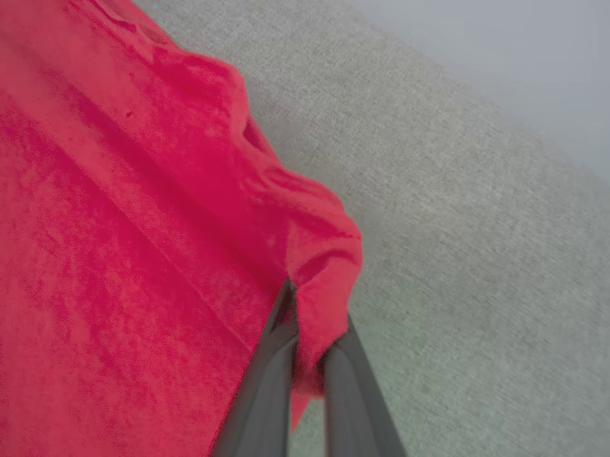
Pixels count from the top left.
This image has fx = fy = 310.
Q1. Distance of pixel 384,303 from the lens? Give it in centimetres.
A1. Roughly 14.4 centimetres

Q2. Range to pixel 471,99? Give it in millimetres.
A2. Roughly 179 millimetres

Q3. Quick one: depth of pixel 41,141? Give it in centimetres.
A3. Roughly 14.5 centimetres

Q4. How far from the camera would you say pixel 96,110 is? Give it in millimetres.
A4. Roughly 148 millimetres

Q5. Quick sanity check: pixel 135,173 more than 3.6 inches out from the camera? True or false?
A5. True

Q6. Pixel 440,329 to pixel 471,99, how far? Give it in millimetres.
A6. Roughly 128 millimetres

